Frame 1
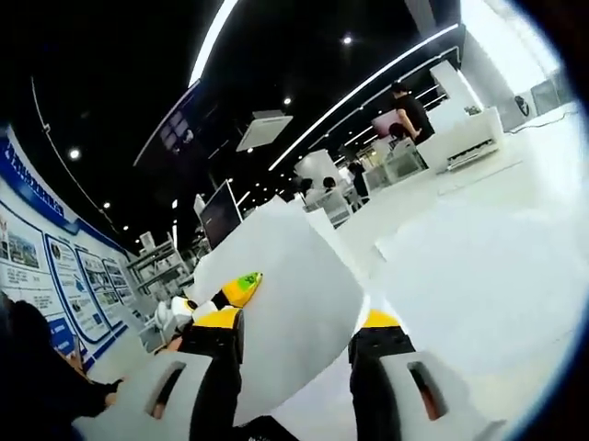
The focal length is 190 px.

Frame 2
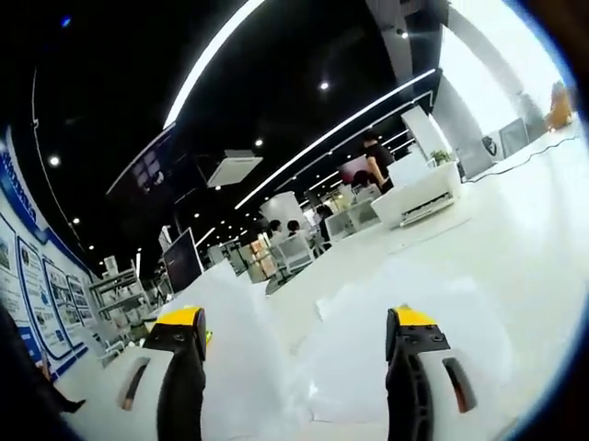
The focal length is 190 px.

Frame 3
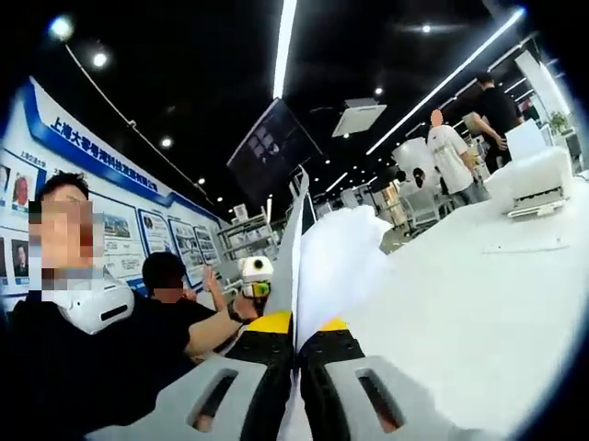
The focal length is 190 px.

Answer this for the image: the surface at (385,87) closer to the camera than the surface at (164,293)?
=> no
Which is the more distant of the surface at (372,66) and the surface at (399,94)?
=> the surface at (399,94)
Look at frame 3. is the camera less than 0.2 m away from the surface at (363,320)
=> no
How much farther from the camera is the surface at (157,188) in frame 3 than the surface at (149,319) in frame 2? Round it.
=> 1.81 m
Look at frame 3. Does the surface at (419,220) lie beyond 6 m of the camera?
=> no
